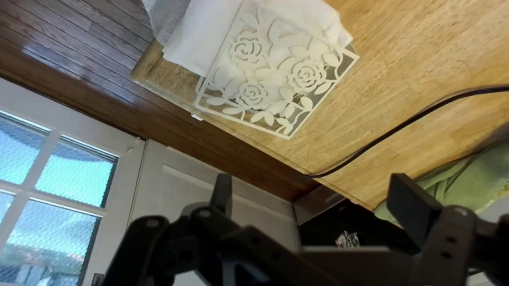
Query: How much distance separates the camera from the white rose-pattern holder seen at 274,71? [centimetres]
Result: 36.3
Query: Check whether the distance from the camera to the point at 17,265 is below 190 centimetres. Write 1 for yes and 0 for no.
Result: 1
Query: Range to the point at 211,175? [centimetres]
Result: 186.0
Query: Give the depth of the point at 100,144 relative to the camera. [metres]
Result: 1.474
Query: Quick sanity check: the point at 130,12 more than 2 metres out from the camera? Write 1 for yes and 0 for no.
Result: 0
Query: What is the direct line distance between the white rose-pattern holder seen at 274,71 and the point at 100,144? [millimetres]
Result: 1380
